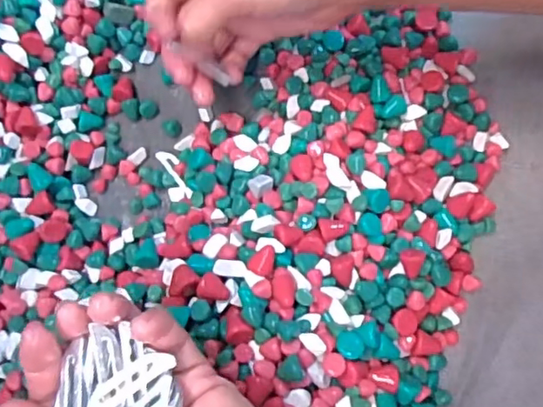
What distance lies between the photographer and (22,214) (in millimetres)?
348

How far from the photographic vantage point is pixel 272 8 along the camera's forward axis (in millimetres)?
284

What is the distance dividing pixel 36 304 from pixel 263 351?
5.18 inches

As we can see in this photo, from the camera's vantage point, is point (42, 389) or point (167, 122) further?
point (167, 122)

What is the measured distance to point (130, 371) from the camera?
0.23 meters

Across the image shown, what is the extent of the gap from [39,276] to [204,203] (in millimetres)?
101

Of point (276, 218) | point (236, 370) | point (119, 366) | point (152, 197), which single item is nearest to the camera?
point (119, 366)

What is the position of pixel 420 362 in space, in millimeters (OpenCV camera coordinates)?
(82, 88, 320)

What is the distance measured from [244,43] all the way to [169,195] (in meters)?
0.10

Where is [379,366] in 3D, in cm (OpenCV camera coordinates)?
(5.7, 8.6, 30.6)

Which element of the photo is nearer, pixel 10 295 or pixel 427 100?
pixel 10 295

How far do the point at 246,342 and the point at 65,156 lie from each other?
0.548 ft

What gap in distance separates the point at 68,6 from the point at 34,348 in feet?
0.77

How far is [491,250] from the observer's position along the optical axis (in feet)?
1.13

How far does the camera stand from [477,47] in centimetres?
38.7

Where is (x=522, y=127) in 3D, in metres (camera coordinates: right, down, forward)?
(0.161, -0.049, 0.372)

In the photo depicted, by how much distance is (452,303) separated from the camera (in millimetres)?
331

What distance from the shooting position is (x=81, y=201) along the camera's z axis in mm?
358

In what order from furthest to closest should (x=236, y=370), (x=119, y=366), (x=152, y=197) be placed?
1. (x=152, y=197)
2. (x=236, y=370)
3. (x=119, y=366)

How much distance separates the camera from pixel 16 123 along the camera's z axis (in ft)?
1.16

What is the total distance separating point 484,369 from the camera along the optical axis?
30.2cm

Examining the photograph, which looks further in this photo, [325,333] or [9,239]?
[9,239]

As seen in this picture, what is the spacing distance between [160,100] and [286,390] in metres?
0.20
